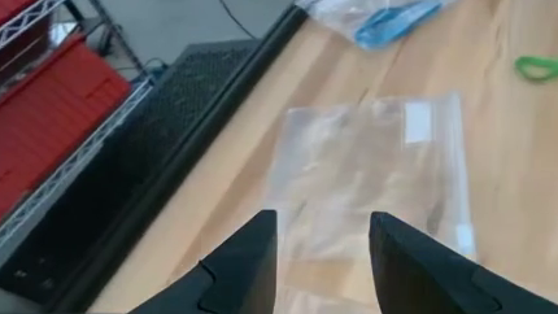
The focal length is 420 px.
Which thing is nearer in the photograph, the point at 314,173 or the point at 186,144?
the point at 314,173

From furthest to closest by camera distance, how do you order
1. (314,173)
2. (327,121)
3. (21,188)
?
(21,188) → (327,121) → (314,173)

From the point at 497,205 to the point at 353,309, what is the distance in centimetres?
11.5

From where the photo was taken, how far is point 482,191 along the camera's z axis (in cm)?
27.9

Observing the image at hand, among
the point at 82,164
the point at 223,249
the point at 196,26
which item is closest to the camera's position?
the point at 223,249

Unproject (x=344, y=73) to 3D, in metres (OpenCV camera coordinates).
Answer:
(0.066, -0.085, 0.425)

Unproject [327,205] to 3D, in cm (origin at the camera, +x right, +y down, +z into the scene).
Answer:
(3.6, 3.6, 31.5)

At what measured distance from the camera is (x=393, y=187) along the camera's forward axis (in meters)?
0.30

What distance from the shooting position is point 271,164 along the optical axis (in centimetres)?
36.8

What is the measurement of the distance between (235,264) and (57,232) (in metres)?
0.67

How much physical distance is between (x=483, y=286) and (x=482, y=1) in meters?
0.44

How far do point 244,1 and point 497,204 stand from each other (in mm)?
2511

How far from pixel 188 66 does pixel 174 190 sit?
1.817 feet

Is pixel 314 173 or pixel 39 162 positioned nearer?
pixel 314 173

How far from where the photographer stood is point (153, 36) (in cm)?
265.5

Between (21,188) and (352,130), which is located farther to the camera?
(21,188)

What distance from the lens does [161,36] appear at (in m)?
2.61

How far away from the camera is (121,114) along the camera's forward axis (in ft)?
4.04

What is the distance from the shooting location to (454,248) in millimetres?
257

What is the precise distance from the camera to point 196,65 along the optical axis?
2.882 ft

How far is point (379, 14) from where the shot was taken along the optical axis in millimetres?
462

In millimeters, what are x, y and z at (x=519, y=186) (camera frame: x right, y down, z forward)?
(158, 19, 272)

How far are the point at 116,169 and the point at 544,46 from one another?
0.63 metres
